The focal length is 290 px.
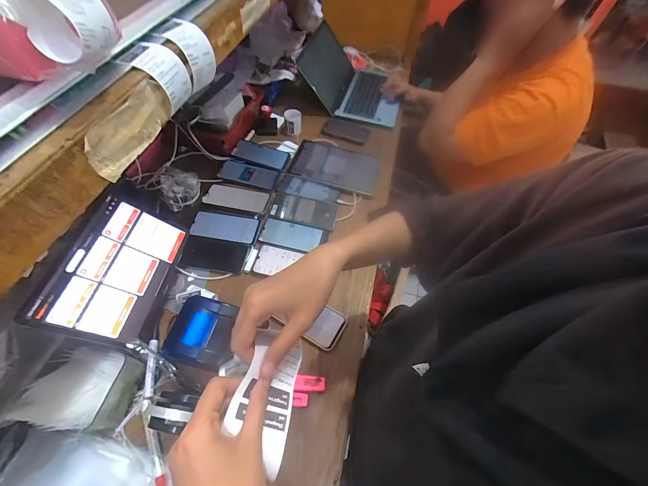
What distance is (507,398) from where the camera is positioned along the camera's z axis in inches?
7.13

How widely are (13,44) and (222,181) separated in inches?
20.72

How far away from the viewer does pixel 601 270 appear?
0.573ft

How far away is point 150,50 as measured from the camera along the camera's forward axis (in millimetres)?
366

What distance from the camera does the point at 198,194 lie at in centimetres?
73.4

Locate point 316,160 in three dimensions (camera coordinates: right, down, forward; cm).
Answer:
(-2.3, -24.1, 84.4)

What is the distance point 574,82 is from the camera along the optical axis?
0.680 meters

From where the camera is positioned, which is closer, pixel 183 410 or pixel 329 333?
pixel 183 410

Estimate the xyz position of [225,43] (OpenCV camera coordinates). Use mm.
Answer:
(-168, -337, 488)

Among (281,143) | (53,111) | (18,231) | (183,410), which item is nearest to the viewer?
(18,231)

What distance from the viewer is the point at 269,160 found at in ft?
2.707

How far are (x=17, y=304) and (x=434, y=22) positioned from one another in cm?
222.9

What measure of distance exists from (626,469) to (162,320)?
64.6 centimetres

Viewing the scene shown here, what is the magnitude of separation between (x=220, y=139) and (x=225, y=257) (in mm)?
332

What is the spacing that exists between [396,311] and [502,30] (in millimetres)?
696

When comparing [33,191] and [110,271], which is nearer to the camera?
[33,191]

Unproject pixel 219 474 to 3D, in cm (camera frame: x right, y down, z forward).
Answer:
(-7.0, 15.4, 19.2)

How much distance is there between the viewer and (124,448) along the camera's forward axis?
1.528ft

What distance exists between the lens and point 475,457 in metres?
0.187

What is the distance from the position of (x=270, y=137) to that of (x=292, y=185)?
22.4 cm

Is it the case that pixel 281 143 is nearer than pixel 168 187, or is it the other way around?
pixel 168 187

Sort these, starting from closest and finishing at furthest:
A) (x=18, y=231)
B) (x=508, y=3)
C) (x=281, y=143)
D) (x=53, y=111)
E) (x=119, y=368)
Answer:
1. (x=18, y=231)
2. (x=53, y=111)
3. (x=119, y=368)
4. (x=508, y=3)
5. (x=281, y=143)

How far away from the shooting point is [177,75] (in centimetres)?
38.7
